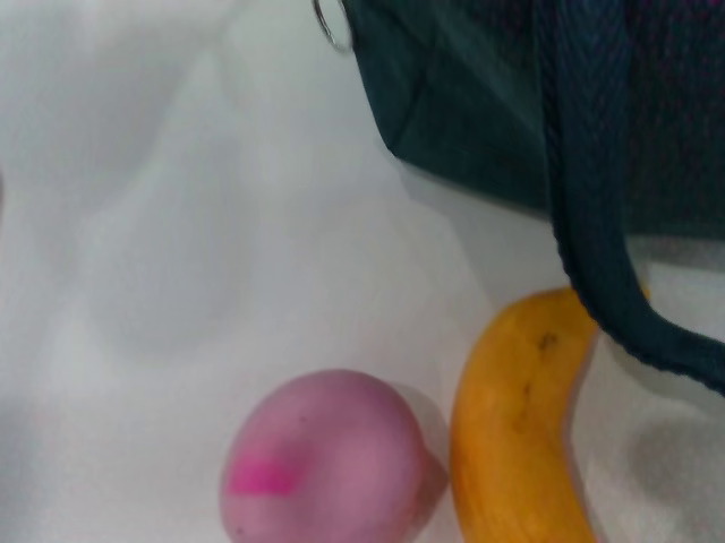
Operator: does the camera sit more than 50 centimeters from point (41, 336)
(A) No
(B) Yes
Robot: A
